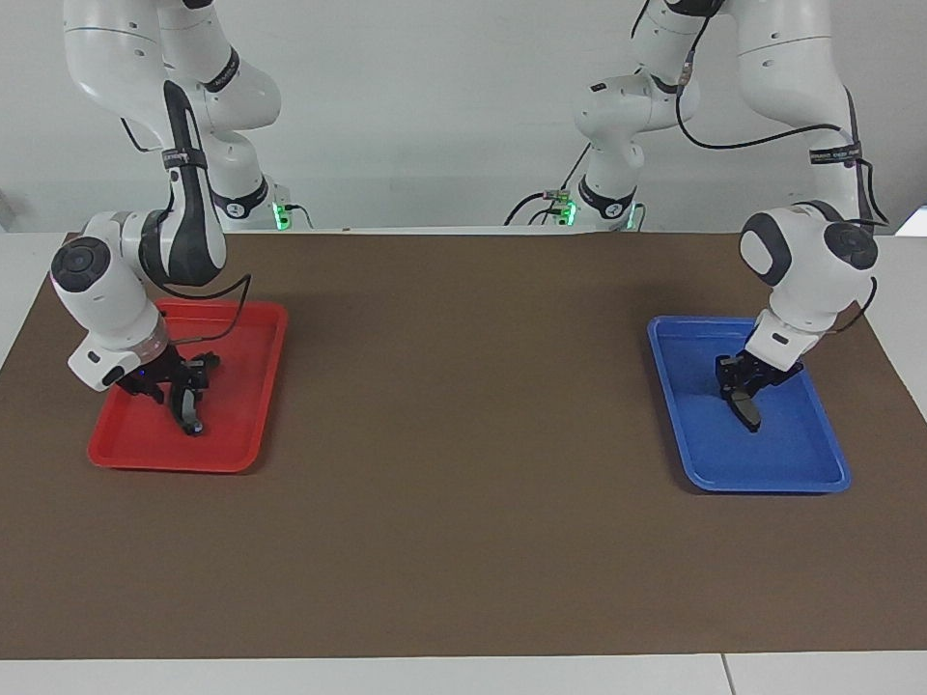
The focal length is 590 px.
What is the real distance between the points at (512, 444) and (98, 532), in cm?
63.8
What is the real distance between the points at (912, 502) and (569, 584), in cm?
57.1
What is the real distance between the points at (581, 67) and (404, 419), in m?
1.177
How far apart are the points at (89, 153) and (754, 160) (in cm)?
206.3
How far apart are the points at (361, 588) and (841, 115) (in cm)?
91.6
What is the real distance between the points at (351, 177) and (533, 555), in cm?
137.7
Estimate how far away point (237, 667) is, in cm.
77.2
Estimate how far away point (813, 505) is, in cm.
91.9
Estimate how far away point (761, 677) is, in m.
0.777
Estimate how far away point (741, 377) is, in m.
0.959
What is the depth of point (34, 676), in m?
0.761
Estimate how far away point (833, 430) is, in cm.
97.4
